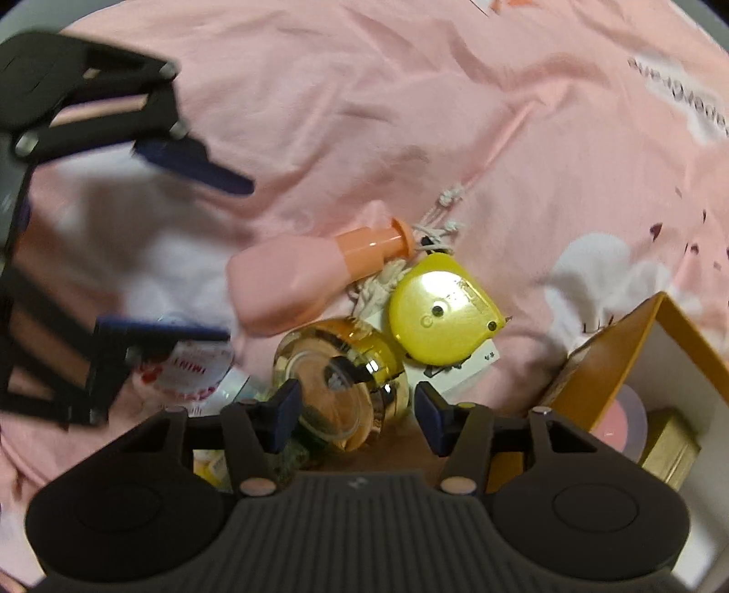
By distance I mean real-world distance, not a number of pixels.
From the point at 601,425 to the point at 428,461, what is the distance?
10.5 cm

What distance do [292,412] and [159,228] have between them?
12.9cm

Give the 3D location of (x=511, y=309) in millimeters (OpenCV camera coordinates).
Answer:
(88, 2, 185)

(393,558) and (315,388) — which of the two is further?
(315,388)

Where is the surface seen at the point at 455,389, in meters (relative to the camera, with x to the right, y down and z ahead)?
(0.055, 0.047, 0.185)

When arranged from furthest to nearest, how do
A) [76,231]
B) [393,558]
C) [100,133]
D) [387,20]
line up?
[387,20] > [76,231] > [100,133] > [393,558]

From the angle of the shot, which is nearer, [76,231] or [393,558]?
[393,558]

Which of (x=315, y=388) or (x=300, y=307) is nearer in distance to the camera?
(x=315, y=388)

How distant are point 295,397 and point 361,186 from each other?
12.3 centimetres

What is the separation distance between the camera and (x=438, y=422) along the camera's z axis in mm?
104

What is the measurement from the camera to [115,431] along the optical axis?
15.9 cm

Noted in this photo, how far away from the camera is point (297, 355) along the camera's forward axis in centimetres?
16.5

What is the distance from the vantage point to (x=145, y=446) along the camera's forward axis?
0.220 ft

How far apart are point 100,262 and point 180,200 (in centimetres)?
6.2

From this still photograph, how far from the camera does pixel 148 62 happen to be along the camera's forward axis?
0.284 ft

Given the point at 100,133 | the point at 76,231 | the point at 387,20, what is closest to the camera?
the point at 100,133

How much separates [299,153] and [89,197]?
0.419 ft

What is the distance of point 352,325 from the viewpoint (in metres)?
0.169

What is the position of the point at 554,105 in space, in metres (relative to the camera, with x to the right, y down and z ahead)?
(0.148, -0.152, 0.195)

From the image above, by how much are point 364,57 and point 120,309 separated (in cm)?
21.6

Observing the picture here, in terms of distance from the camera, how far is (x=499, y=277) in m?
0.185

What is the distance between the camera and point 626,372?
0.320 ft

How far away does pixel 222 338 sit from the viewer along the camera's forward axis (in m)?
0.139
